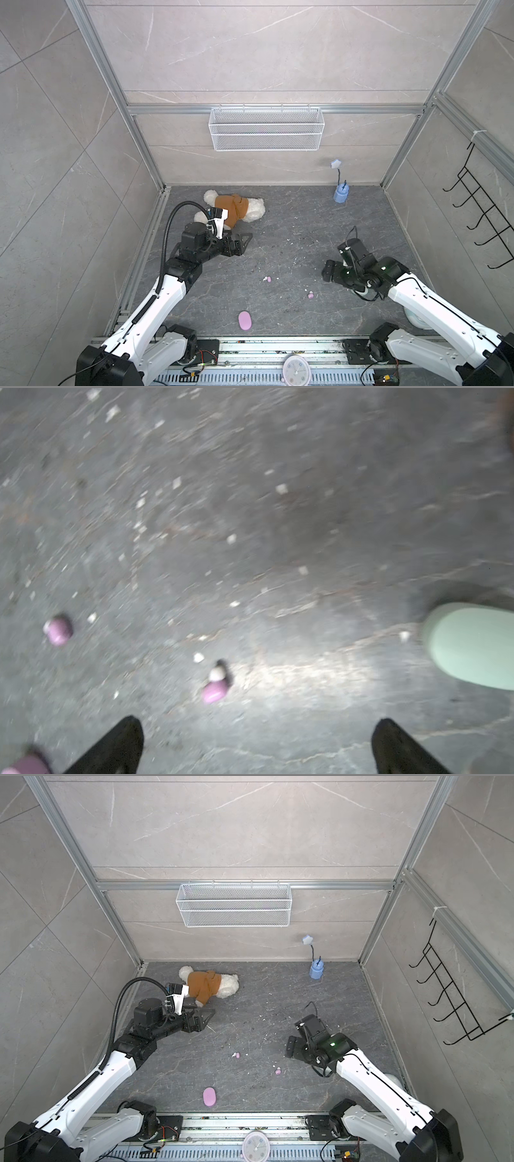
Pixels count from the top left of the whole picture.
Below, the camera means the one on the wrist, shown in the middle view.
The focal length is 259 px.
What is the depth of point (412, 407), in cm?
16.0
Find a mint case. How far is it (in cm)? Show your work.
Location: (492, 646)
Edge pixels: (481, 685), (498, 608)
Apparent size = √((498 - 481)² + (685 - 608)²) = 79 px
Physical size ≈ 4.1 cm
Distance from the camera = focal length × physical size / apparent size = 259 × 4.1 / 79 = 13.4 cm
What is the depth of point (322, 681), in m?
0.193
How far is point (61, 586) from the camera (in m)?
0.250
